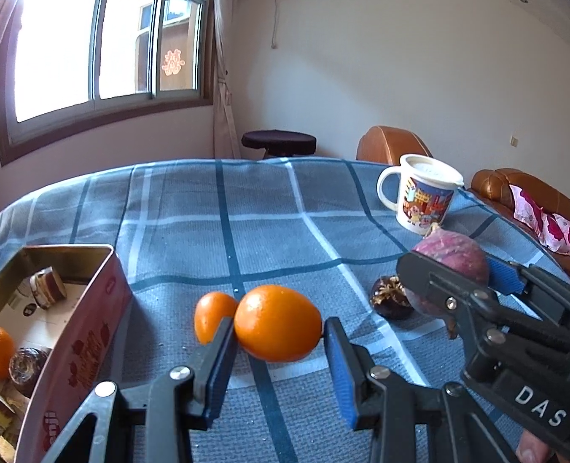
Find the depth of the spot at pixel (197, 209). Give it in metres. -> ~0.309 m.
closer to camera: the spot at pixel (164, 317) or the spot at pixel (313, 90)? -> The spot at pixel (164, 317).
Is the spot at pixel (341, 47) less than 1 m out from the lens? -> No.
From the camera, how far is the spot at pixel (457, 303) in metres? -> ~0.083 m.
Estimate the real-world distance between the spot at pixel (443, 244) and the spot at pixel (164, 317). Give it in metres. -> ~0.198 m.
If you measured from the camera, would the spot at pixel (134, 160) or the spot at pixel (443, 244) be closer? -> The spot at pixel (443, 244).
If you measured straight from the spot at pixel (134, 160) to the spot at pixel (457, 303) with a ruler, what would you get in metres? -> ~1.682 m.
